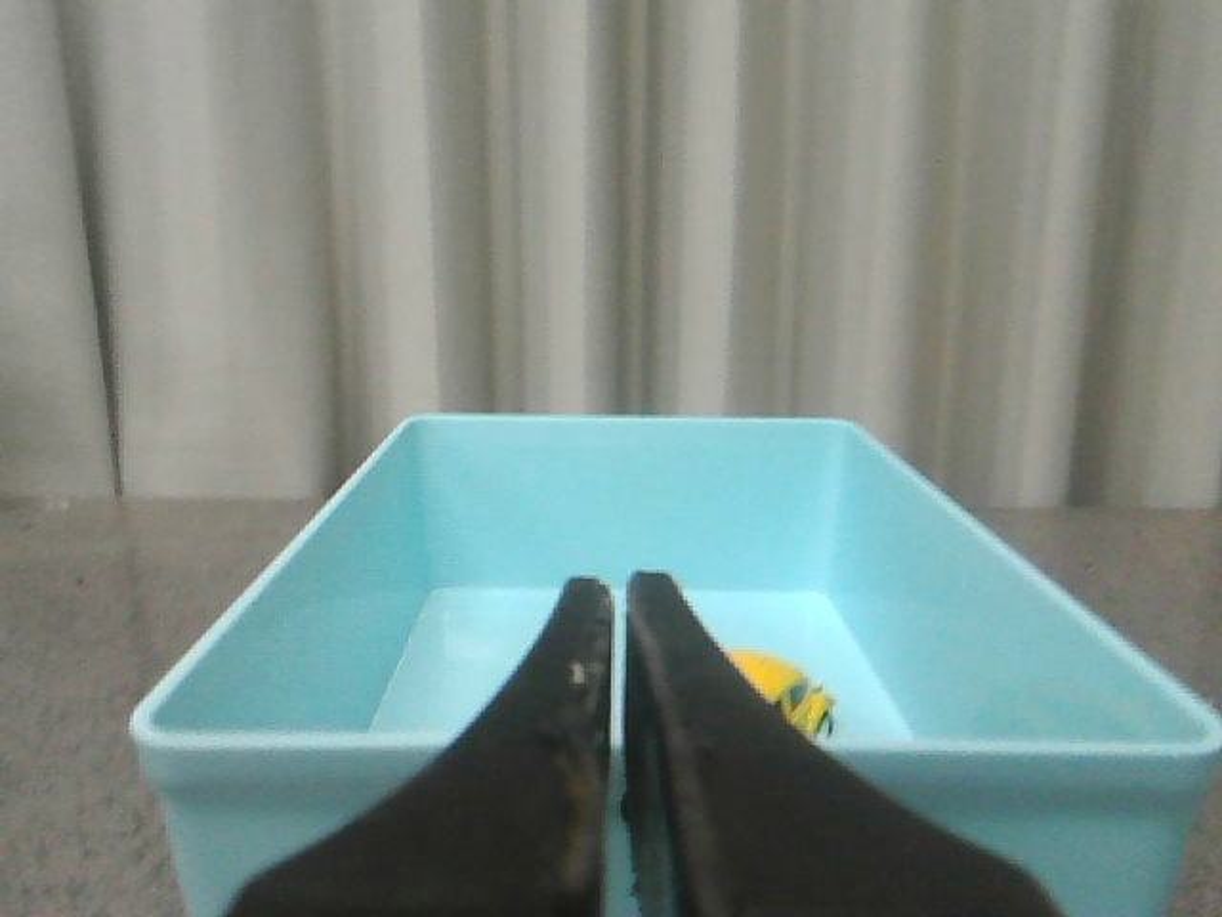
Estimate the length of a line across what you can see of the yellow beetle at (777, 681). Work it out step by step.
Real size ≈ 4.5 cm
Edges: (739, 650), (832, 726)
Size in pixels = √((832 − 739)² + (726 − 650)²) = 120 px
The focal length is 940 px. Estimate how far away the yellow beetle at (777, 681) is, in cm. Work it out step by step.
Distance = focal length × real size ÷ size in pixels = 940 × 4.5 ÷ 120 = 35.2 cm
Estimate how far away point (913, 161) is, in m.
0.664
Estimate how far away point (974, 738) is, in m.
0.323
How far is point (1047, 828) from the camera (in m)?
0.208
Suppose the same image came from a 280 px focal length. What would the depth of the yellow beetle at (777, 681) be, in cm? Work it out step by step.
Distance = focal length × real size ÷ size in pixels = 280 × 4.5 ÷ 120 = 10.5 cm
